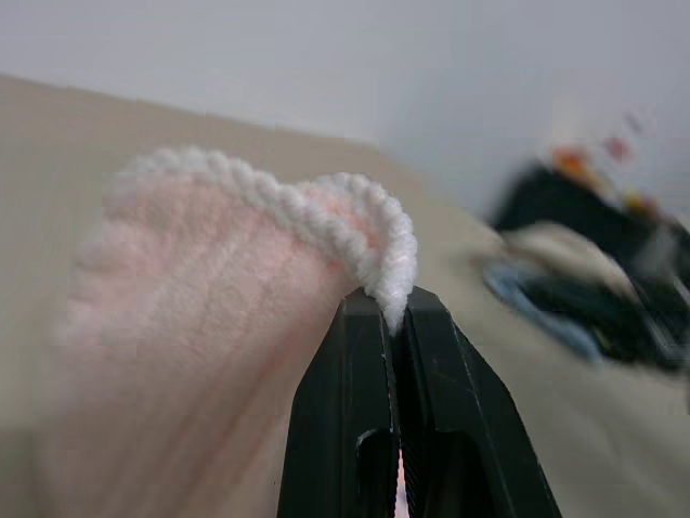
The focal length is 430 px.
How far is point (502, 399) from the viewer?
2.51 inches

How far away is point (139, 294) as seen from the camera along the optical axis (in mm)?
117

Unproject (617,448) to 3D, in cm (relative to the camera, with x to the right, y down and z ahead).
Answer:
(21.8, 15.2, 33.8)

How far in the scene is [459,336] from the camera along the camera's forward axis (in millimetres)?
73

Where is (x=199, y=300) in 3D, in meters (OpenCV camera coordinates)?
(-0.037, 0.011, 0.110)

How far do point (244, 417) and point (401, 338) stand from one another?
4.8 centimetres

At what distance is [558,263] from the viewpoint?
1.641 ft

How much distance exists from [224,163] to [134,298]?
45mm

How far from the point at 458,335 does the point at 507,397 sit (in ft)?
0.04

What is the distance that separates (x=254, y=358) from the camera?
10.3 cm

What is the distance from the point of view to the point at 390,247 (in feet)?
0.30

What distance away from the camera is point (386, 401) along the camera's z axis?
0.06 meters

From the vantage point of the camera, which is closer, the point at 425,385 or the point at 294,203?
the point at 425,385

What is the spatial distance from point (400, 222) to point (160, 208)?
6.5 cm

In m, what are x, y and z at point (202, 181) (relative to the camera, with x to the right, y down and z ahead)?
(-0.037, -0.020, 0.111)

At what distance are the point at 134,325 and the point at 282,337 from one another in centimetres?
4.3

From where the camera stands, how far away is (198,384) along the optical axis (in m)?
0.11

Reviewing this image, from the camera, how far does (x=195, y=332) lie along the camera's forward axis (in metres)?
0.11

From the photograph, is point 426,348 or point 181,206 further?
point 181,206

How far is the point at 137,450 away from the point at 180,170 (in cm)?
7.6
